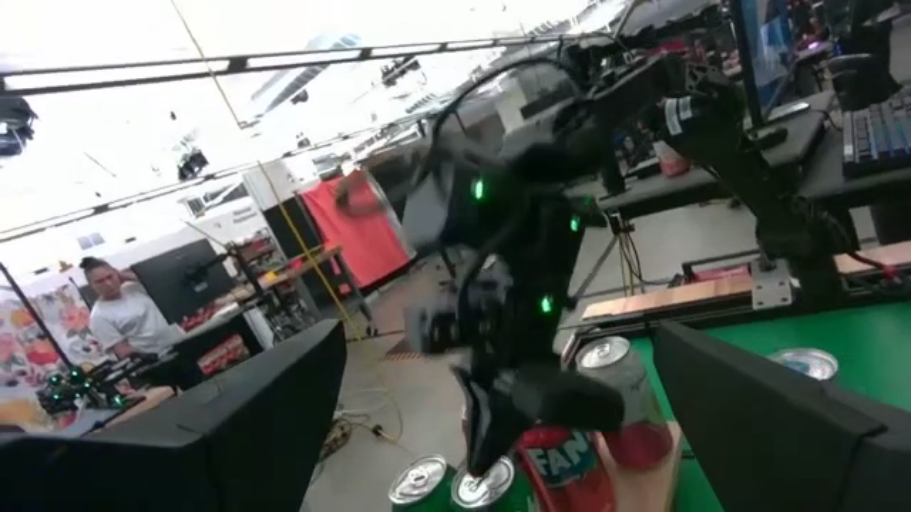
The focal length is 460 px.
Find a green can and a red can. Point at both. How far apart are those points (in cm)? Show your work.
Green can: pixel (419, 491), depth ≈ 37.5 cm
Red can: pixel (608, 361), depth ≈ 43.9 cm
Gap across the image ≈ 19.8 cm
Depth gap = 43.9 − 37.5 = 6.4 cm
Distance = √(gap across the image² + depth gap²) = √(19.8² + 6.4²) = 20.8 cm
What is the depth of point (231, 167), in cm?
450.9
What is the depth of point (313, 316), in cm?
441.6
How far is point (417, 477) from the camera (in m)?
0.391
